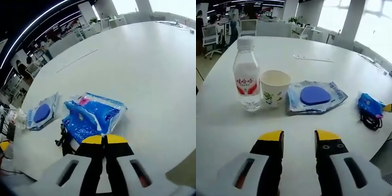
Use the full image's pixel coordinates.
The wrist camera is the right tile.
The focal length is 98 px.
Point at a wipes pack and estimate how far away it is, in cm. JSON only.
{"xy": [315, 97], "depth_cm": 30.6}
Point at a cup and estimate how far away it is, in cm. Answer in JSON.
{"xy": [275, 87], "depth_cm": 20.5}
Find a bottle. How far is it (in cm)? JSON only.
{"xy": [247, 81], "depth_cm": 16.7}
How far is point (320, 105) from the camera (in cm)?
29.2
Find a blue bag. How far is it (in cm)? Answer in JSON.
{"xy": [370, 105], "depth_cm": 29.9}
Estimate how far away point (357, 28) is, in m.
2.133
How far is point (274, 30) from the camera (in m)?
1.001
